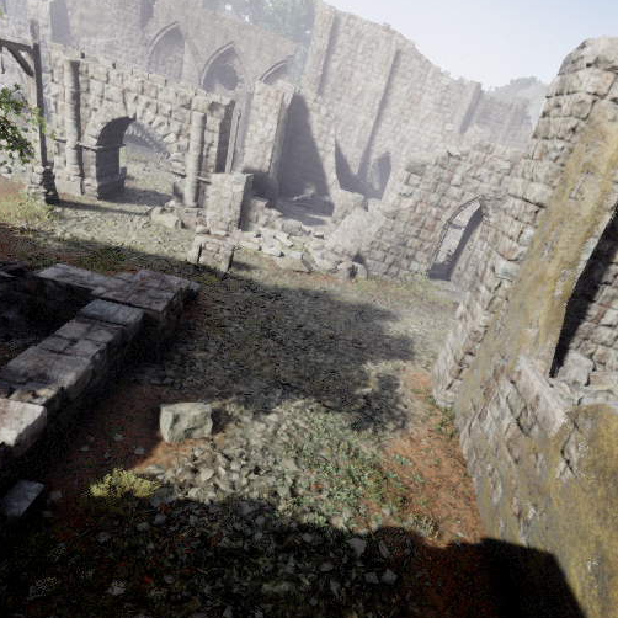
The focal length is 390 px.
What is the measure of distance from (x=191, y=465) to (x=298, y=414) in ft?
7.50

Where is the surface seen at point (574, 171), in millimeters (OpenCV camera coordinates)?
(4507, -2308, 6513)

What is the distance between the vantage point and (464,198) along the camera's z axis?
15917mm

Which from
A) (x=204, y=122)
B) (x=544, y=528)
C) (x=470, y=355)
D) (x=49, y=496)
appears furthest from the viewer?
(x=204, y=122)

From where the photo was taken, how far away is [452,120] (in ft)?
134

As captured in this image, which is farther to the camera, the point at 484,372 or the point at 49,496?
the point at 484,372

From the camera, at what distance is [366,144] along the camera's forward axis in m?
33.7

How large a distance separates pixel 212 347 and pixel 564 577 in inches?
295

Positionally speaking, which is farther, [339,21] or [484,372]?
[339,21]

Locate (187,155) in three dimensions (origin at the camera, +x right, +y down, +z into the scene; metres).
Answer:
(-4.71, -5.98, 16.63)

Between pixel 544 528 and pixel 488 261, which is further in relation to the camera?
pixel 488 261

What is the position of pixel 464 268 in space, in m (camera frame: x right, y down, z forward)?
(7.06, -1.76, 17.42)

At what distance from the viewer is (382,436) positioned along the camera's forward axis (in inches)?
291

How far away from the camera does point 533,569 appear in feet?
14.7

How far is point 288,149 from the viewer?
2559 cm

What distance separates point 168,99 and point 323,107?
37.0 feet

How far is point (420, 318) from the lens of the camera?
1417cm

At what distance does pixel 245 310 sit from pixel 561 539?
8.86 metres

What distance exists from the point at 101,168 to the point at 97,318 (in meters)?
12.8

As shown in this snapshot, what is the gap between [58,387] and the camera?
5.45m

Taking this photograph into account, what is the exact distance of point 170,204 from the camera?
17254mm

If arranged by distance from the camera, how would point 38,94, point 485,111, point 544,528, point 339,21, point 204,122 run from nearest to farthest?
point 544,528
point 38,94
point 204,122
point 339,21
point 485,111

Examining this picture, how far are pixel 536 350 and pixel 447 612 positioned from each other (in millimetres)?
4322
